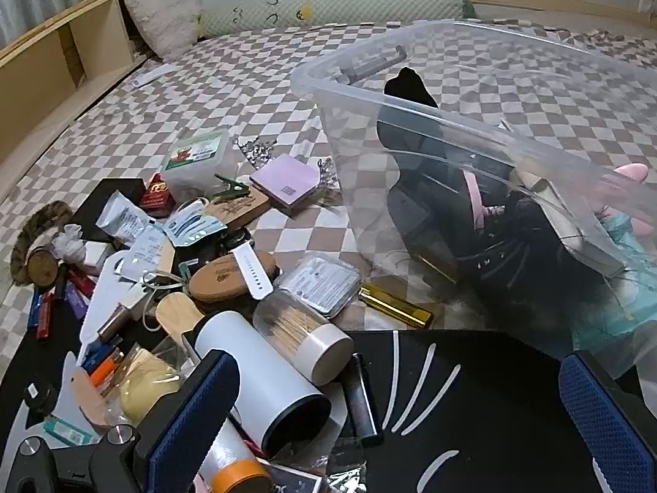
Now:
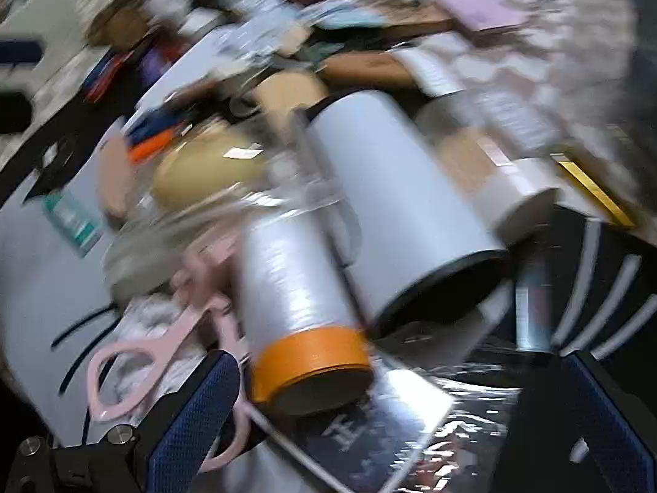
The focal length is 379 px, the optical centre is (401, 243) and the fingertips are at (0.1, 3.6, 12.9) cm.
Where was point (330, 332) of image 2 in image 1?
[240, 463]
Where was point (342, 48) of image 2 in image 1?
[199, 262]
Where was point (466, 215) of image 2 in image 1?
[293, 376]
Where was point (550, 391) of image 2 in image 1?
[389, 456]
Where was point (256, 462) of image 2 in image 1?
out of view
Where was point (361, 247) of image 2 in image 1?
[242, 413]
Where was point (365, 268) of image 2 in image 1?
[247, 424]
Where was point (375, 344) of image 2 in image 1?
[268, 461]
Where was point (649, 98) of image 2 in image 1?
[423, 214]
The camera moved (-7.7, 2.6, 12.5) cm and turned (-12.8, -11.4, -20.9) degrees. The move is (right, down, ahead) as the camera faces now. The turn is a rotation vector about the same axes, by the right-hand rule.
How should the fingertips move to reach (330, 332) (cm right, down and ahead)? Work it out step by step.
Same point in image 1: (240, 463)
Lens distortion: too large to triangulate
Depth ≈ 12.0 cm
Right of the camera = (x − centre x) × depth / focal length = (330 − 401) × 12.0 / 379 = -2.2 cm
Down from the camera = (y − centre y) × depth / focal length = (332 − 243) × 12.0 / 379 = 2.8 cm
Offset = (right, down, depth) − fingertips = (-2.2, 2.8, 12.0) − (0.1, 3.6, 12.9) = (-2.3, -0.8, -0.9) cm
Between the fingers? maybe
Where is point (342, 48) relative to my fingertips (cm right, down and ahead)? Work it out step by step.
Same point in image 1: (199, 262)
Lens distortion: too large to triangulate
Depth ≈ 28.7 cm
Right of the camera ≈ -5.0 cm
Down from the camera ≈ -16.5 cm
Offset = (right, down, depth) − fingertips = (-5.0, -16.5, 28.7) − (0.1, 3.6, 12.9) = (-5.1, -20.1, 15.8) cm
Between the fingers? no
